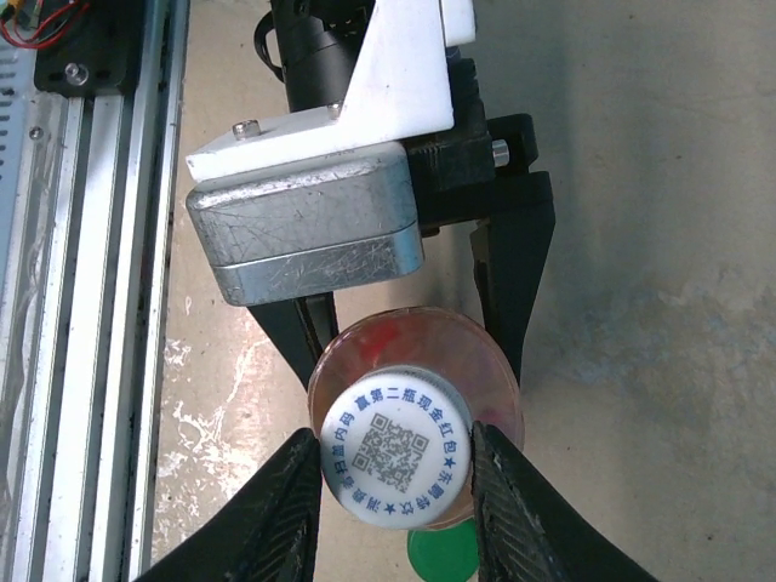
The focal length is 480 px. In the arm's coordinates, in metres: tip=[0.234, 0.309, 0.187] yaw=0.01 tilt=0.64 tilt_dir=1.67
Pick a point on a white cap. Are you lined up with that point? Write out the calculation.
White cap: at (398, 451)
Going straight down, the gripper lands at: (395, 450)
Error right in the image ≈ 0.001 m
Error up in the image ≈ 0.000 m
Image right, in the arm's axes = (cos(yaw), sin(yaw)) = (cos(0.01), sin(0.01)) = (1.000, 0.010)
Image up, in the arm's axes = (-sin(yaw), cos(yaw)) = (-0.010, 1.000)
Move = error right × image right + error up × image up = 0.001 × (1.000, 0.010) + 0.000 × (-0.010, 1.000) = (0.001, 0.000) m
New position = tip + move = (0.234, 0.309) + (0.001, 0.000) = (0.235, 0.309) m
Distance to move = √(0.001² + 0.000²) = 0.001 m
Lined up (within 0.02 m)? 0.001 < 0.02, so yes
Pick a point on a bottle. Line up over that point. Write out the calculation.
Bottle: at (485, 364)
Going straight down, the gripper lands at: (395, 450)
Error right in the image ≈ 0.023 m
Error up in the image ≈ 0.017 m
Image right, in the arm's axes = (cos(yaw), sin(yaw)) = (cos(0.01), sin(0.01)) = (1.000, 0.010)
Image up, in the arm's axes = (-sin(yaw), cos(yaw)) = (-0.010, 1.000)
Move = error right × image right + error up × image up = 0.023 × (1.000, 0.010) + 0.017 × (-0.010, 1.000) = (0.023, 0.017) m
New position = tip + move = (0.234, 0.309) + (0.023, 0.017) = (0.257, 0.326) m
Distance to move = √(0.023² + 0.017²) = 0.029 m
Lined up before moving (within 0.02 m)? 0.029 ≥ 0.02, so no
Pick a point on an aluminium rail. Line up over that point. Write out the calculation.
Aluminium rail: at (84, 303)
Going straight down, the gripper lands at: (395, 450)
Error right in the image ≈ -0.215 m
Error up in the image ≈ 0.055 m
Image right, in the arm's axes = (cos(yaw), sin(yaw)) = (cos(0.01), sin(0.01)) = (1.000, 0.010)
Image up, in the arm's axes = (-sin(yaw), cos(yaw)) = (-0.010, 1.000)
Move = error right × image right + error up × image up = -0.215 × (1.000, 0.010) + 0.055 × (-0.010, 1.000) = (-0.216, 0.053) m
New position = tip + move = (0.234, 0.309) + (-0.216, 0.053) = (0.018, 0.362) m
Distance to move = √((-0.216)² + 0.053²) = 0.222 m
Lined up before moving (within 0.02 m)? 0.222 ≥ 0.02, so no
